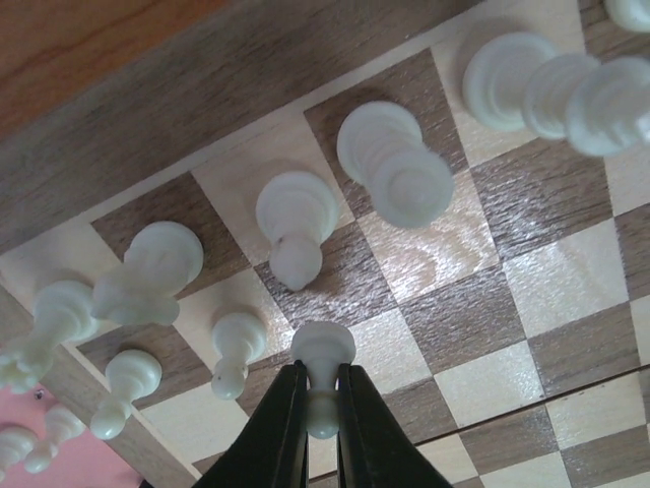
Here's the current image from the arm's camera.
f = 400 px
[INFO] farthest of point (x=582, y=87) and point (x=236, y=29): Point (x=236, y=29)
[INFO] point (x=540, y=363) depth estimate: 0.125 m
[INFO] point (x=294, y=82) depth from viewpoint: 0.088 m
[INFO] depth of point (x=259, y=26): 0.083 m
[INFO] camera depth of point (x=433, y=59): 0.086 m
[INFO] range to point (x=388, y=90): 0.089 m
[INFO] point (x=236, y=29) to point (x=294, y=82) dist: 0.016 m
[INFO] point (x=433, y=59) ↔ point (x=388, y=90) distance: 0.011 m
